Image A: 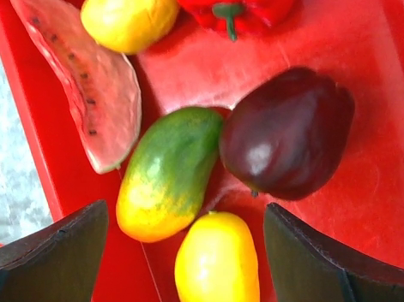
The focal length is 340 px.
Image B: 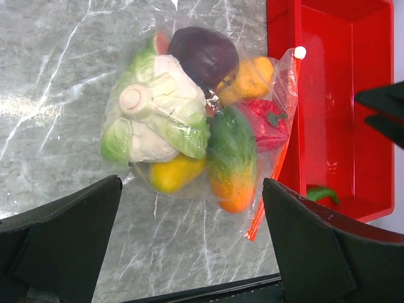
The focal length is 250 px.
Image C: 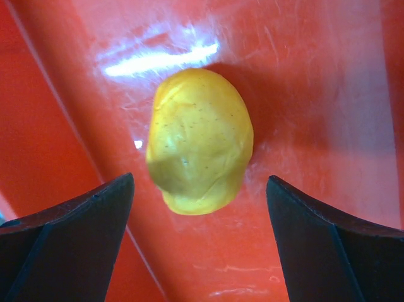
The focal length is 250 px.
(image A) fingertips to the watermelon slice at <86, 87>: 15.6 centimetres.
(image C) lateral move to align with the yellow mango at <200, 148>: 0.2 centimetres right.
